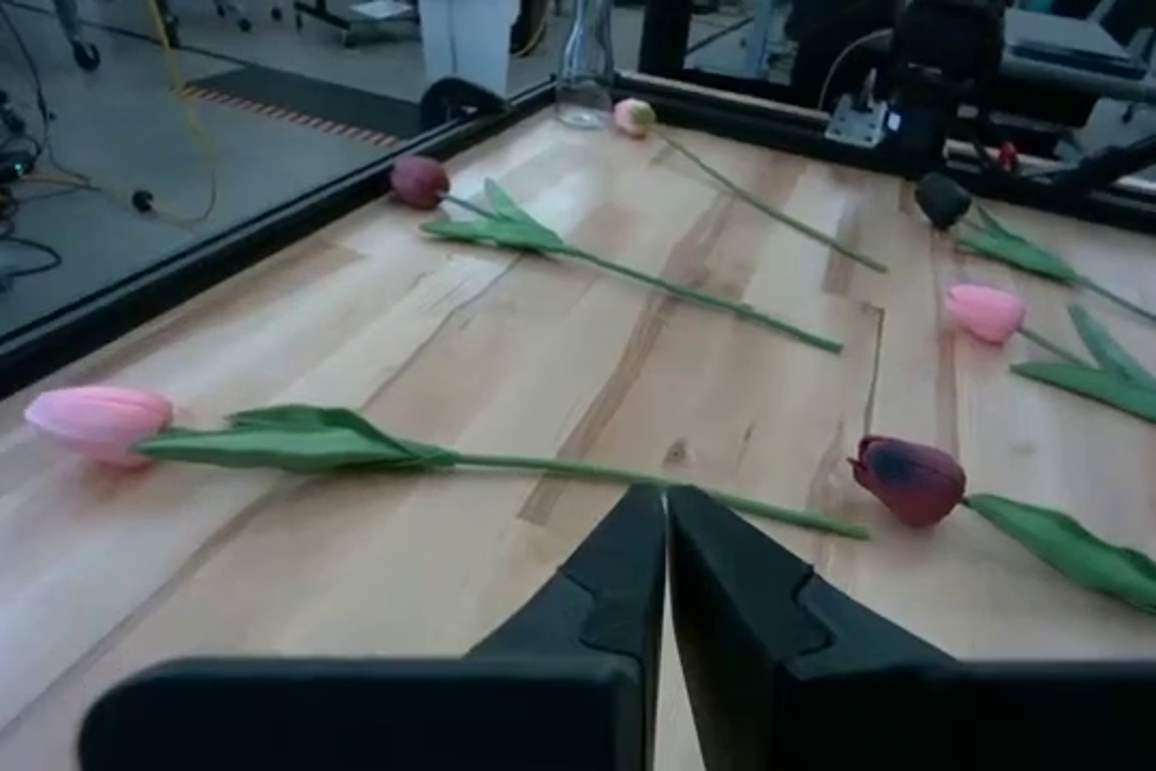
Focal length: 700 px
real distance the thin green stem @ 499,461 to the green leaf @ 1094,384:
342 millimeters.
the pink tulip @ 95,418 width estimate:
28 millimeters.
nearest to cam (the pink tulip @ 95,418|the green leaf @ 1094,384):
The pink tulip.
